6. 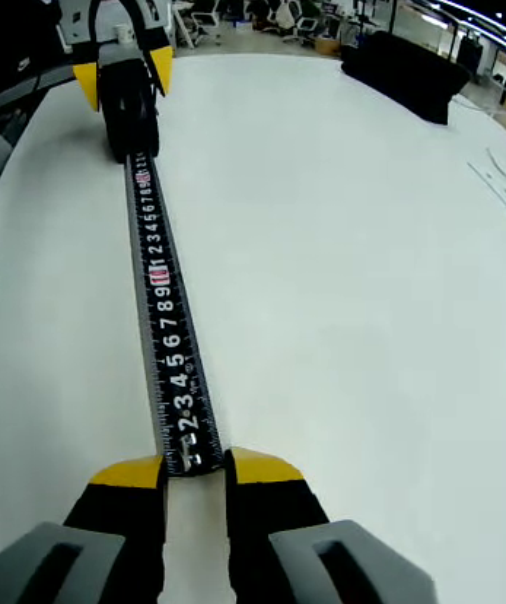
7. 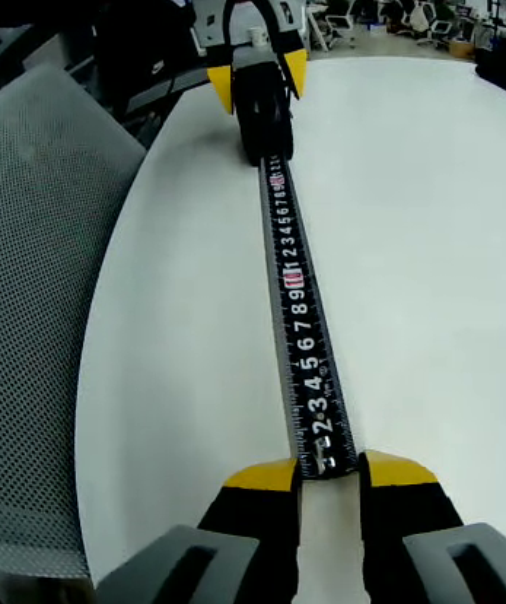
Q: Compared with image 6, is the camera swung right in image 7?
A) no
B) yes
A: A
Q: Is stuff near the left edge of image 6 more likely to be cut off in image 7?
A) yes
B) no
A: B
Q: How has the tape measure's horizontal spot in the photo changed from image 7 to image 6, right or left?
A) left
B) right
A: A
